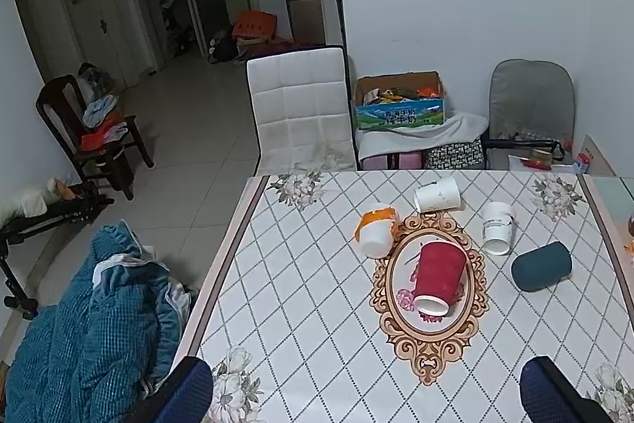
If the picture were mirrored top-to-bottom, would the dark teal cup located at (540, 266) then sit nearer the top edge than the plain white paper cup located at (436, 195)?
Yes.

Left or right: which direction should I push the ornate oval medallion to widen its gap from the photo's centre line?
Right.

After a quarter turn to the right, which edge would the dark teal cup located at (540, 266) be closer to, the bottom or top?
Bottom.

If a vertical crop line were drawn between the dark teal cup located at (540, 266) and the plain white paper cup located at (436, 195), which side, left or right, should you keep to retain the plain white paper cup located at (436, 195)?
Left.

